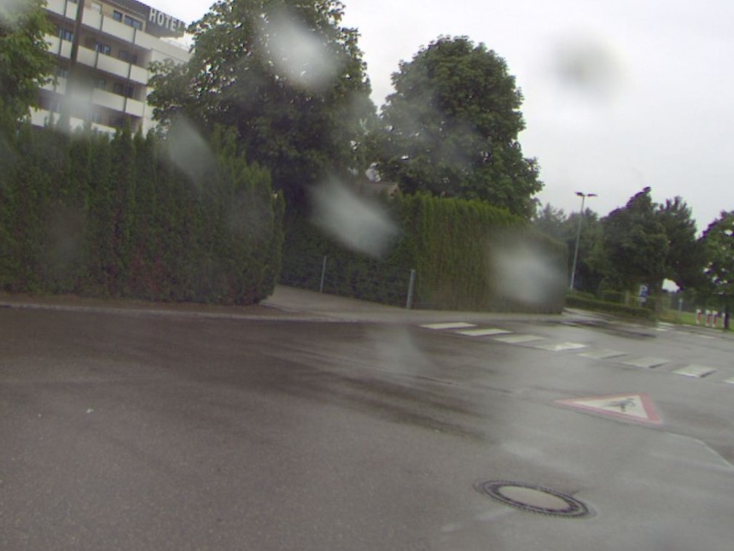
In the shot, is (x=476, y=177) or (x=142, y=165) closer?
(x=142, y=165)

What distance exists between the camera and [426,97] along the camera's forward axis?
3870 cm

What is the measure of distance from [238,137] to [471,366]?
11002mm

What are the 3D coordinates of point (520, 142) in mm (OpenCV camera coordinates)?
(6703, -5773, 39439)

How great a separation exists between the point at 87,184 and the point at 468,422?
27.3 ft

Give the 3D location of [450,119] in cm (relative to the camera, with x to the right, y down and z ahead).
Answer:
(348, -653, 3747)

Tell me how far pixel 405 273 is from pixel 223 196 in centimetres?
727

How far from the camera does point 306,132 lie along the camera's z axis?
22.9 m

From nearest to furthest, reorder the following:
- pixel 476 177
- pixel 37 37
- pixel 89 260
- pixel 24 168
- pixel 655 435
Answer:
pixel 655 435 < pixel 24 168 < pixel 89 260 < pixel 37 37 < pixel 476 177

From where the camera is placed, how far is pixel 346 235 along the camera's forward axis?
23013 millimetres

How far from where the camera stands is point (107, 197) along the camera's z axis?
46.4 feet

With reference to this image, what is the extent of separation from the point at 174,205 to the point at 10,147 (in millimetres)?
3320

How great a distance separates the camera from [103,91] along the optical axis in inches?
2633

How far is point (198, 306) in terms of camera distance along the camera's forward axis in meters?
15.8

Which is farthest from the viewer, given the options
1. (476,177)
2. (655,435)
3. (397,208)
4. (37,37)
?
(476,177)

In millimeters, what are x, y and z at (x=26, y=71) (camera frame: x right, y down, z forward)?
(-6484, -3765, 15204)

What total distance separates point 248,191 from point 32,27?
5.16m

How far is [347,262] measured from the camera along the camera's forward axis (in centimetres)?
2284

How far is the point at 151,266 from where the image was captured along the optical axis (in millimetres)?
14983

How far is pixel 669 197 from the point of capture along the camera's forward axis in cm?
5644

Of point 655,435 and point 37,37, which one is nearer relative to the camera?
point 655,435

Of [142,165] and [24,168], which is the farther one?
[142,165]

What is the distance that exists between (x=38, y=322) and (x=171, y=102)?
42.5ft
